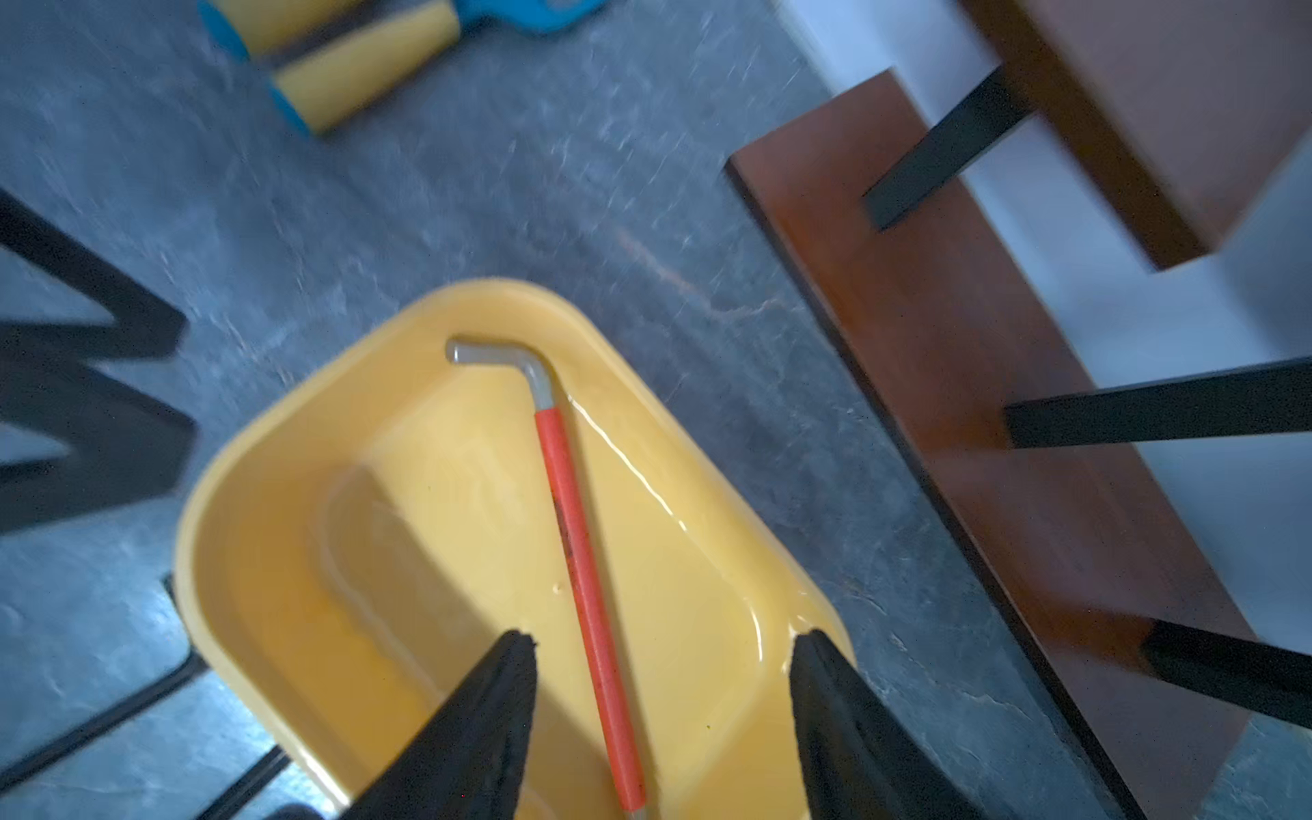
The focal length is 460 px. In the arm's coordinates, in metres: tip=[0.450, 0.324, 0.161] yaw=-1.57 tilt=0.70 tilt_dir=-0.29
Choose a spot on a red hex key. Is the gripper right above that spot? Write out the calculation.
Red hex key: pixel (574, 539)
Spot straight below the gripper: (595, 572)
Offset right in the image ~ -0.011 m
Offset up in the image ~ 0.014 m
Image right, in the arm's axes = (cos(yaw), sin(yaw)) = (cos(-1.57), sin(-1.57)) = (0.001, -1.000)
Image up, in the arm's axes = (-sin(yaw), cos(yaw)) = (1.000, 0.001)
Move = offset right * image right + offset up * image up = -0.011 * (0.001, -1.000) + 0.014 * (1.000, 0.001) = (0.014, 0.011) m
Target = tip + move = (0.450, 0.324) + (0.014, 0.011) = (0.464, 0.335) m
Length of the move = sqrt(0.014**2 + 0.011**2) = 0.018 m
Lined up (within 0.02 m)? 0.018 < 0.02, so yes
